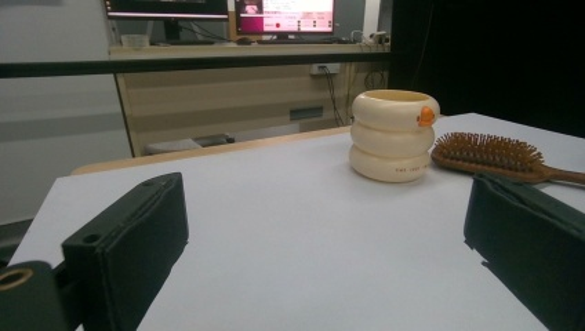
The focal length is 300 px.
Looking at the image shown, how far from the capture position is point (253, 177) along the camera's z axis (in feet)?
1.27

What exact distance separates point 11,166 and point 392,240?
4.949 feet

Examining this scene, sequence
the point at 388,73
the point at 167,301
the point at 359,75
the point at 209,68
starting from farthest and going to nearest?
the point at 359,75
the point at 388,73
the point at 209,68
the point at 167,301

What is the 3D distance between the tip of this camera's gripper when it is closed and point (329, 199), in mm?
226

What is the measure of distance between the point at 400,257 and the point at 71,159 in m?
1.44

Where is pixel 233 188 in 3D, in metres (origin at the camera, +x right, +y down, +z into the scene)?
(-0.071, 0.027, 0.359)

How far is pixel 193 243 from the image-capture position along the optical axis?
26.2 centimetres

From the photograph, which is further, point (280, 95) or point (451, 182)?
point (280, 95)

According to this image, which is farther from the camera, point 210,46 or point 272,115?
point 272,115

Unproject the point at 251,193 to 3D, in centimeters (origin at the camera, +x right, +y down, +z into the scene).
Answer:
(-4.8, 3.2, 34.7)

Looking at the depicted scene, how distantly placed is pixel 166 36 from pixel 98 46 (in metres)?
0.59

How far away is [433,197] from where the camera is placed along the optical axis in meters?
0.34

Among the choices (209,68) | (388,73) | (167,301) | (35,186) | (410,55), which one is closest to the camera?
(167,301)

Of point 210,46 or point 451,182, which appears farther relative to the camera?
point 210,46

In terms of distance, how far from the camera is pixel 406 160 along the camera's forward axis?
35.3cm

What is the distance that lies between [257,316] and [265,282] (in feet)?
0.10

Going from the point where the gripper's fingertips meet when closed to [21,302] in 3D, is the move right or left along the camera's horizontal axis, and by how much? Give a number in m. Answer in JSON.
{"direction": "left", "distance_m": 0.054}

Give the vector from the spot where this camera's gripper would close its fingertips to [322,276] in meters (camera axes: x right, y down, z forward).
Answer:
(0.012, 0.076, 0.113)

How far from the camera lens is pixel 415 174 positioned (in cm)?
36.3

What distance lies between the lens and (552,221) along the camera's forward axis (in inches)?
2.46

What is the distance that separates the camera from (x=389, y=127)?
33.8 centimetres

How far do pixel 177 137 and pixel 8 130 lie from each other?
0.61 meters

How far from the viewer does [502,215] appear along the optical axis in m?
0.07

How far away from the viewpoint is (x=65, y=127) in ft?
3.96

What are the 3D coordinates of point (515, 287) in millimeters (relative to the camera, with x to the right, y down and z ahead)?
(54, 30, 72)

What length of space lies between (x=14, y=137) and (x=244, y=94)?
0.94m

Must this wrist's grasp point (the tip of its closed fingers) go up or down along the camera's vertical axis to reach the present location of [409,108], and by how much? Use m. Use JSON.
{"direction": "up", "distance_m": 0.071}
